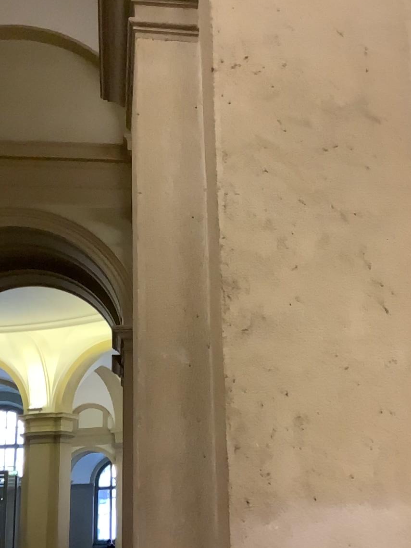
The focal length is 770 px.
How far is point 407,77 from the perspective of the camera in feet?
6.43

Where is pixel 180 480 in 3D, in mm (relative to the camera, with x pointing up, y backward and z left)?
(-479, -1772, 57)

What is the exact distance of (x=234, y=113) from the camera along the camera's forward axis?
73.8 inches

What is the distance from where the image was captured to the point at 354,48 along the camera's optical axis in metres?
1.96

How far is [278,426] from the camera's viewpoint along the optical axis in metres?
1.64

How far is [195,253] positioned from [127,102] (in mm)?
449

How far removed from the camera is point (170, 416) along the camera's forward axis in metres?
1.82

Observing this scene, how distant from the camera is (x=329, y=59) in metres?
1.94

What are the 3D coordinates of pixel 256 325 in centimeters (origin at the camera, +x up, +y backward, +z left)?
(-12, -171, -11)

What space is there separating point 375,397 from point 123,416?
59 centimetres

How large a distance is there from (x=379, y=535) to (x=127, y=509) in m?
0.57

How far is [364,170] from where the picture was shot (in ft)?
6.08

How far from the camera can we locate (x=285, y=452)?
1.63m

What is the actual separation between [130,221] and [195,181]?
8.1 inches

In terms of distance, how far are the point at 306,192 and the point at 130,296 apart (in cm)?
50

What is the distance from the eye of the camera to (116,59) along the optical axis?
6.81ft

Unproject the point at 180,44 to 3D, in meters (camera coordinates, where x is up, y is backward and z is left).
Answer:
(0.63, -2.12, 0.07)
